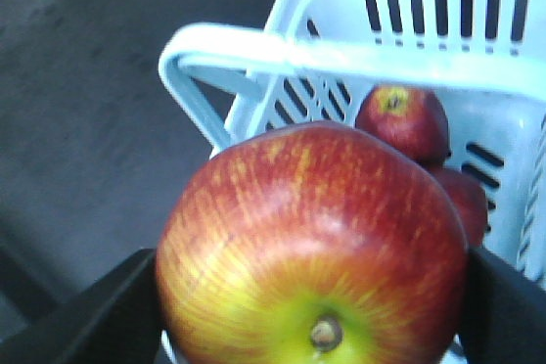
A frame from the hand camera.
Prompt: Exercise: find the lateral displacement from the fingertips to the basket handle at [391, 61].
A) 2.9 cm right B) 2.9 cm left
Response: A)

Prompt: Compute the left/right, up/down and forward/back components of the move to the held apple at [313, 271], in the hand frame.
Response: 0.0 cm right / 1.6 cm up / 1.8 cm back

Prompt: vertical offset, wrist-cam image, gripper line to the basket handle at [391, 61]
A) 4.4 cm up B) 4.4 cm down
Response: A)

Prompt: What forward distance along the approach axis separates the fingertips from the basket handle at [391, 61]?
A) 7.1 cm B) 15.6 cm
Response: A)

